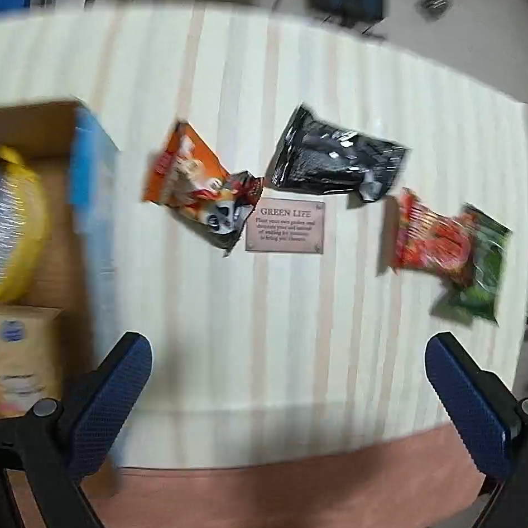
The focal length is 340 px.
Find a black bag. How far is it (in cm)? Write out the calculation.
Location: (334, 160)
Opposite edges: (278, 142), (390, 189)
Apparent span = √((390 − 278)² + (189 − 142)²) = 121 px
Physical span ≈ 11.3 cm
Distance = focal length × physical span / apparent span = 340 × 11.3 / 121 = 31.8 cm
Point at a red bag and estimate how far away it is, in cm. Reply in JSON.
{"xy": [432, 239], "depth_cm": 31.7}
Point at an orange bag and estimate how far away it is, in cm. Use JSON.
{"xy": [197, 186], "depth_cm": 24.4}
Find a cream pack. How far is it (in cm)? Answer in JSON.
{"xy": [22, 358], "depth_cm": 17.6}
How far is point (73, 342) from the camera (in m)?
0.228
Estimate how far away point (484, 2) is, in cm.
136.1
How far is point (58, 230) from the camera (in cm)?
22.6
